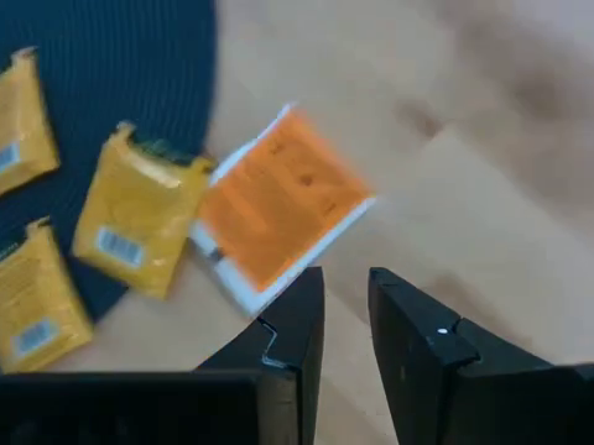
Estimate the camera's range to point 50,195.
It's roughly 23.4 centimetres from the lens.
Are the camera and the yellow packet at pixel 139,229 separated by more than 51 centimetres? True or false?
False.
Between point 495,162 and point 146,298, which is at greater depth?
Point 146,298 is deeper.
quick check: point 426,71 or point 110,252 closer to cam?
That would be point 426,71.
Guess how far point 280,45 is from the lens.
That's 19.6 centimetres.
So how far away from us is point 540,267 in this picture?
Estimated at 16.2 centimetres.
